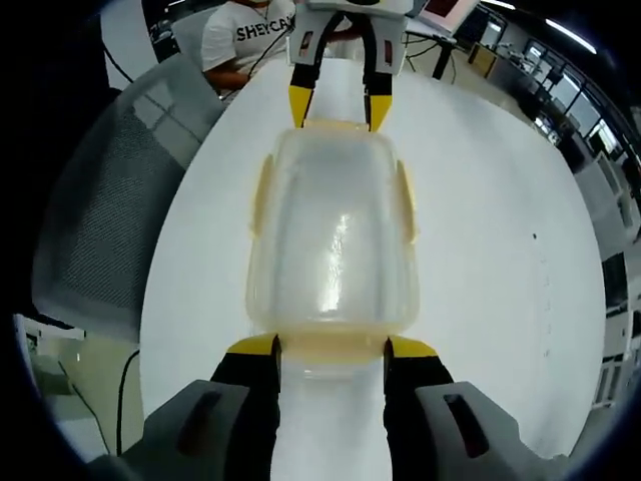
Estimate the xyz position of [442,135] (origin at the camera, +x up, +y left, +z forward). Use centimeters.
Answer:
(19.5, -20.6, 30.7)

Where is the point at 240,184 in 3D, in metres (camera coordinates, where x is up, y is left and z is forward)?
(0.076, 0.112, 0.250)

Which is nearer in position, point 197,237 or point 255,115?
point 197,237

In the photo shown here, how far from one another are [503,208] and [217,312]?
0.43 m

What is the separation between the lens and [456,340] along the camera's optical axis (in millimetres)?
190

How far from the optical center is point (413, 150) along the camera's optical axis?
11.19 inches

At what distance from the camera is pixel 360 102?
32.5 centimetres

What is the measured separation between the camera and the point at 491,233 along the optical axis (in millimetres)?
240

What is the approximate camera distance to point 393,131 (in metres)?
0.30

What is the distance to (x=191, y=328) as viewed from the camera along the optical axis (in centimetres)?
18.6

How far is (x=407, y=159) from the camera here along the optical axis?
0.28m

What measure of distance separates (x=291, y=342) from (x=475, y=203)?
30.3 cm

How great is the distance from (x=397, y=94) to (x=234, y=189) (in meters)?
0.38

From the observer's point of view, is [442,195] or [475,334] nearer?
[475,334]

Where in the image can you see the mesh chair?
[110, 200]

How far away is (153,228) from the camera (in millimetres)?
241

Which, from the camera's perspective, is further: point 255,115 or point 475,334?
point 255,115

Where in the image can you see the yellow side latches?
(404,205)

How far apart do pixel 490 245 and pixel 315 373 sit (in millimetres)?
274
